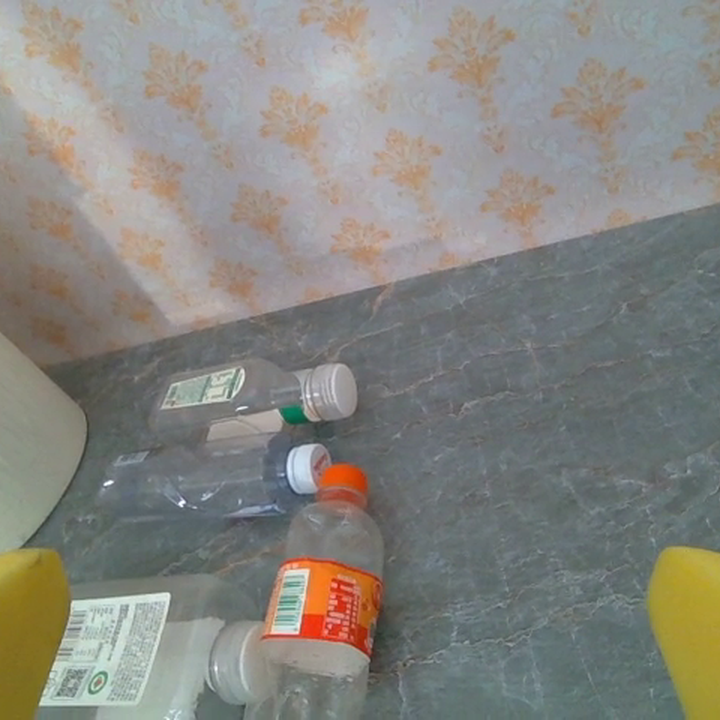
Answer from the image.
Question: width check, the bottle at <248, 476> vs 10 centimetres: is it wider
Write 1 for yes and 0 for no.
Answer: 0

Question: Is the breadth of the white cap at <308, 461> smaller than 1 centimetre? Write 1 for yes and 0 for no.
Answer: 0

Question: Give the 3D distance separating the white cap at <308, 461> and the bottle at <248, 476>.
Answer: 4.2 centimetres or so.

